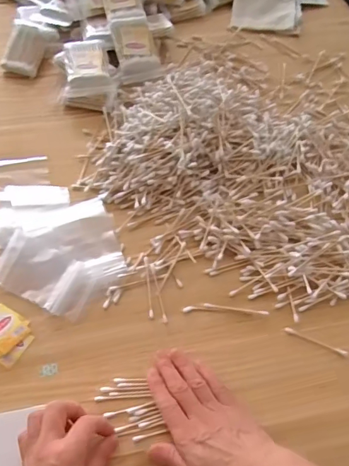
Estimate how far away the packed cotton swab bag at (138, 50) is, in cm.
63.9
